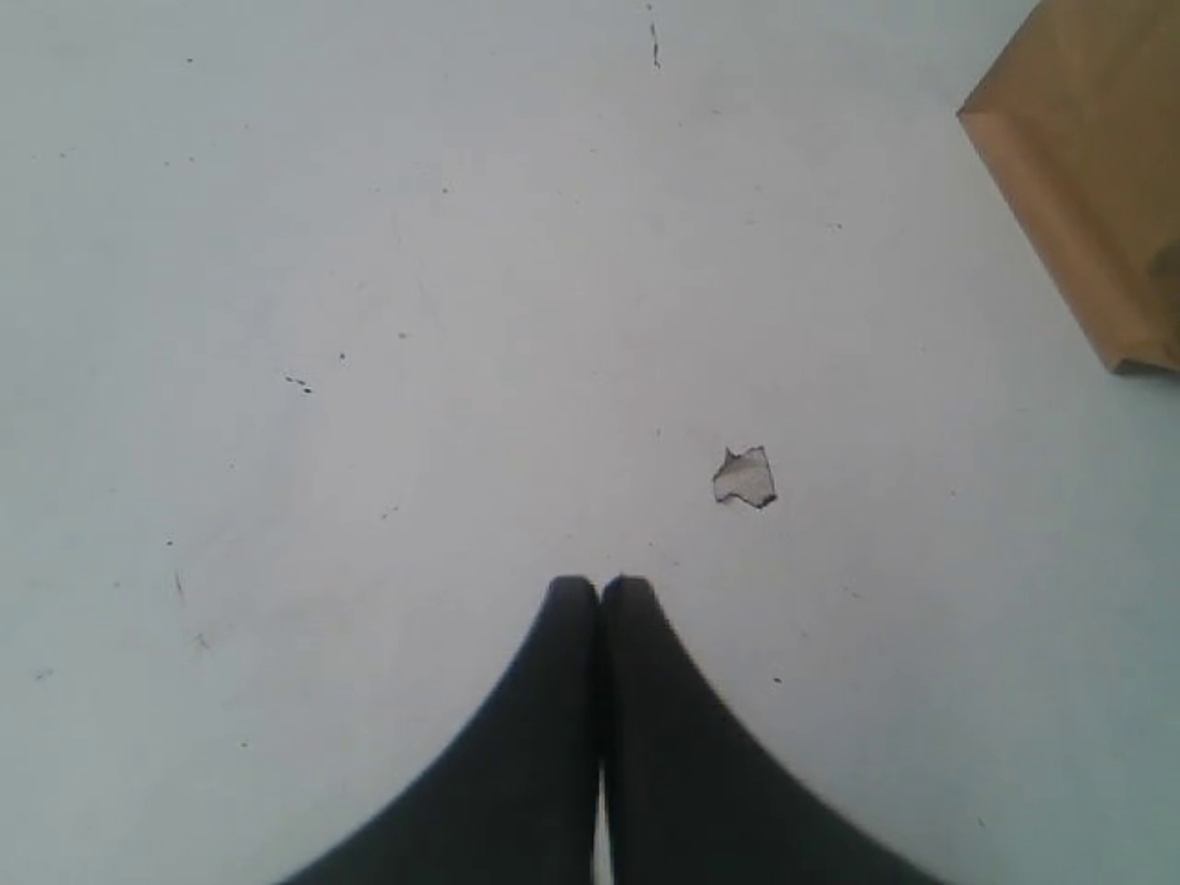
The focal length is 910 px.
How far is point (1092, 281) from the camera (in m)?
0.346
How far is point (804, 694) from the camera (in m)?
0.255
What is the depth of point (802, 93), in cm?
40.3
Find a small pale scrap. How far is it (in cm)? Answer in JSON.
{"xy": [743, 478], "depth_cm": 29.0}
